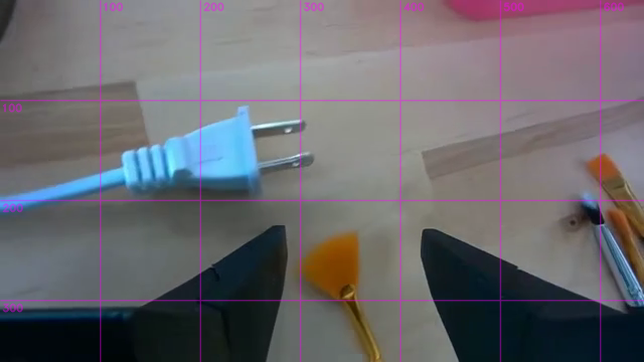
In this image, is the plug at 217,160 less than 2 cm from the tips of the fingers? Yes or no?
No.
